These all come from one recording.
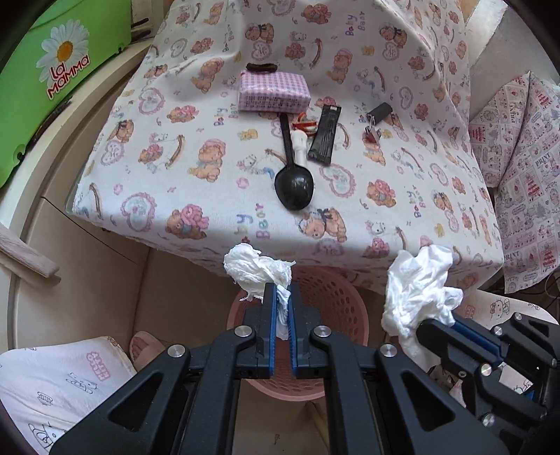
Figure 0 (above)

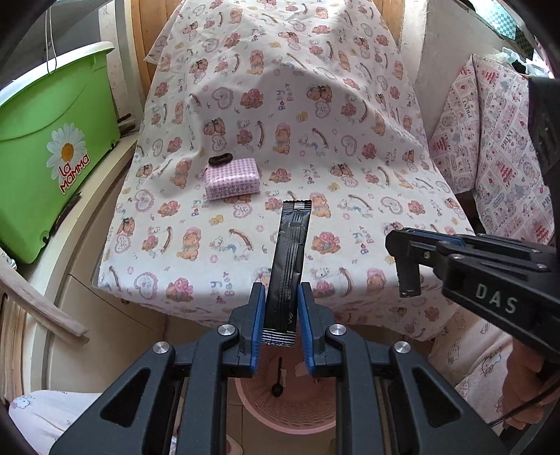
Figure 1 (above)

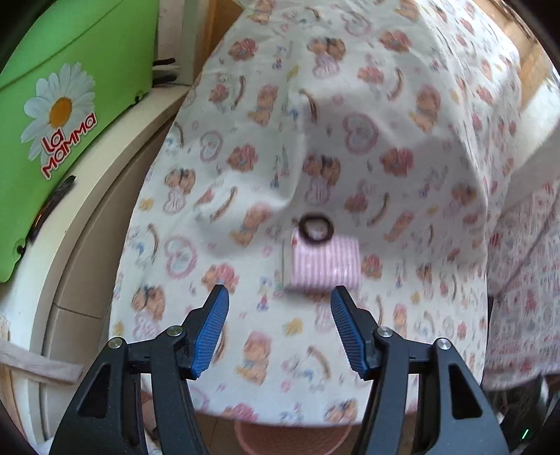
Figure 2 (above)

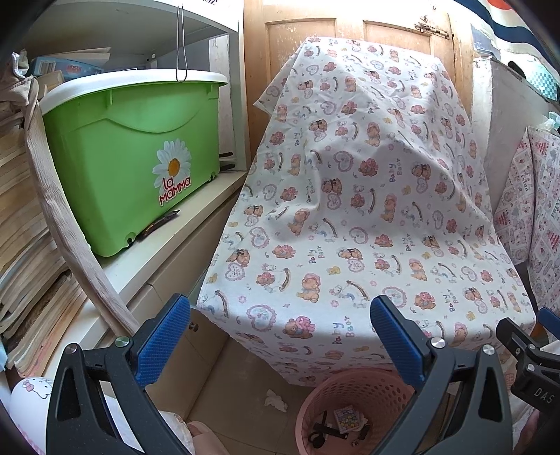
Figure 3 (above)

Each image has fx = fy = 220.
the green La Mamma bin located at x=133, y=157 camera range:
26.1 cm
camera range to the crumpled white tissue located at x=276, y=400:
45.5 cm
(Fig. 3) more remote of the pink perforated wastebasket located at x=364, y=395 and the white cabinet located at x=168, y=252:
The pink perforated wastebasket
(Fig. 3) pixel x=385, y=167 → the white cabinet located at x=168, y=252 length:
38.7 cm
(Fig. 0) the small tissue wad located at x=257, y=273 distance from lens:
12.5 cm
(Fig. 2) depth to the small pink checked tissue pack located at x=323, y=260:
19.1 cm
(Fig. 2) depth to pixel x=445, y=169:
15.5 cm
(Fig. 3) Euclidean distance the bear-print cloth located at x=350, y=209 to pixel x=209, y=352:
49.6 cm
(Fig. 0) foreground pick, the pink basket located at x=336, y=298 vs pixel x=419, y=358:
Pixel x=419, y=358
